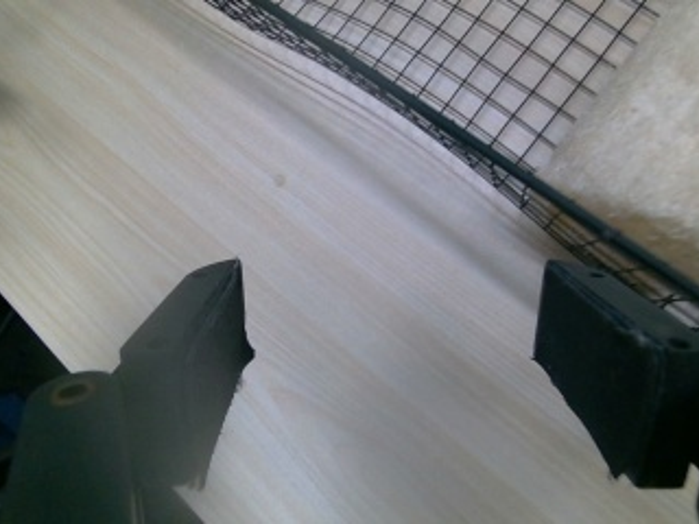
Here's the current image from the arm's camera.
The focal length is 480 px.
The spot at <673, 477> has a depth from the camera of 0.07 m.
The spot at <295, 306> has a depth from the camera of 0.22 m.
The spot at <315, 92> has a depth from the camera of 0.23 m.
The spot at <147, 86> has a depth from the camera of 0.26 m.
